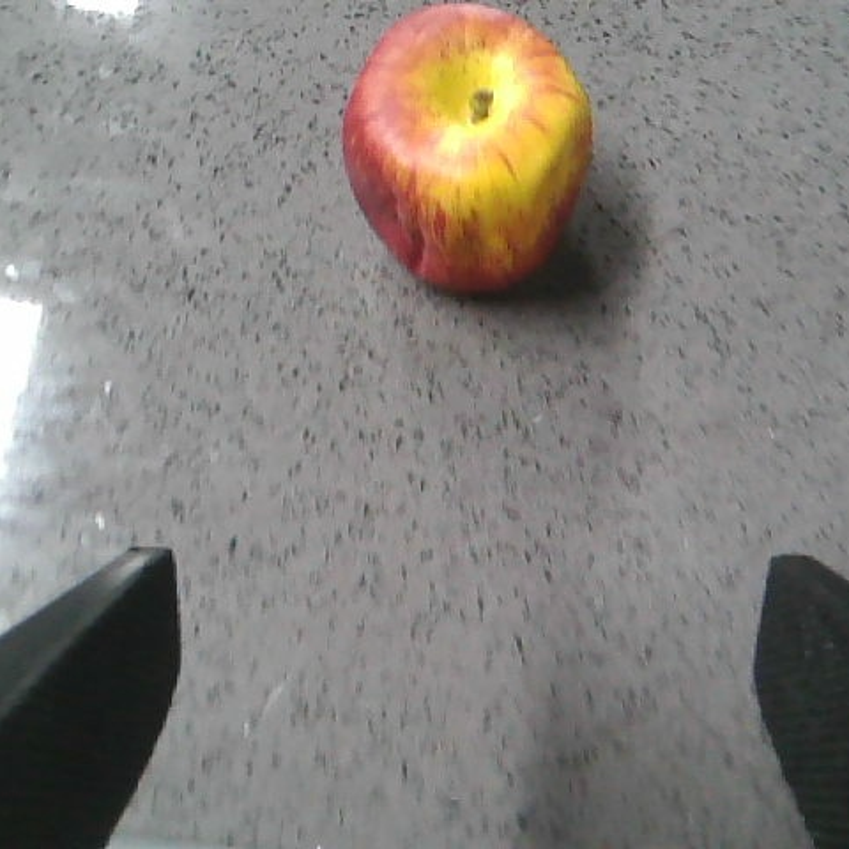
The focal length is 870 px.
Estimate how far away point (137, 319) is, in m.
0.27
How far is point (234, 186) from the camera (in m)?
0.29
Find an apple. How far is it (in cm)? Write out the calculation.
Location: (469, 115)
Opposite edges: (351, 89), (575, 200)
Apparent span = √((575 − 351)² + (200 − 89)²) = 250 px
True span ≈ 6.9 cm
Distance from the camera = focal length × true span / apparent span = 870 × 6.9 / 250 = 24.0 cm
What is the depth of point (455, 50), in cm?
24.1
